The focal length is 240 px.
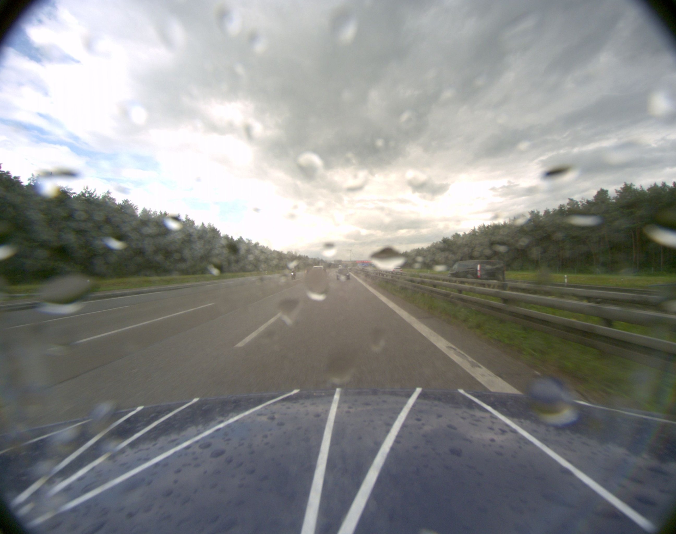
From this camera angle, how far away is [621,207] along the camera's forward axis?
38448 millimetres

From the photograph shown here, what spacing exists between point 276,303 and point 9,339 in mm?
7401

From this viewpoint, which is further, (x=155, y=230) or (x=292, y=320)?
(x=155, y=230)

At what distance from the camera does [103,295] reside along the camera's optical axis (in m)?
17.1

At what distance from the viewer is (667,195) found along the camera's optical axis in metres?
34.7

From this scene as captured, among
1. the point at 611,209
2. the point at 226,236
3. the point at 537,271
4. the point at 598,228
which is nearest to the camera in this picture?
the point at 537,271

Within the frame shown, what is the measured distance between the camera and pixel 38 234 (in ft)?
82.9

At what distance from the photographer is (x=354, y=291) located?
14847 mm

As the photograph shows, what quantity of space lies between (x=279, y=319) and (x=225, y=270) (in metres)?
64.8

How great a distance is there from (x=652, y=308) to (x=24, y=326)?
16174 mm

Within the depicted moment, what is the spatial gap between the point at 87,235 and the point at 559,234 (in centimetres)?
8419

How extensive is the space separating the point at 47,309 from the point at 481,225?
9284 cm

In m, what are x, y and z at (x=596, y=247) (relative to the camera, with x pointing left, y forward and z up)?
(-52.07, 48.07, 4.49)

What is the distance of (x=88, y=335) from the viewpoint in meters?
6.31

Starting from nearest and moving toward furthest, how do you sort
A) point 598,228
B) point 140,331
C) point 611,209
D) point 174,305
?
1. point 140,331
2. point 174,305
3. point 611,209
4. point 598,228

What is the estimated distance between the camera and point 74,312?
988 centimetres

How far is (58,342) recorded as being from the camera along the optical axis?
5688 millimetres

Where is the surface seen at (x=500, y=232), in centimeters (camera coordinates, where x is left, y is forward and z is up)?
(-4600, 6761, 1052)

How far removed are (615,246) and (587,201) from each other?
10.3m

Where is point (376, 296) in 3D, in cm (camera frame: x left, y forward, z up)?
(-189, 1199, -137)

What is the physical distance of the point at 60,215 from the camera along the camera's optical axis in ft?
92.7

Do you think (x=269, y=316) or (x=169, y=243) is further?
(x=169, y=243)

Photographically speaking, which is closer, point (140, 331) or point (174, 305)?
point (140, 331)
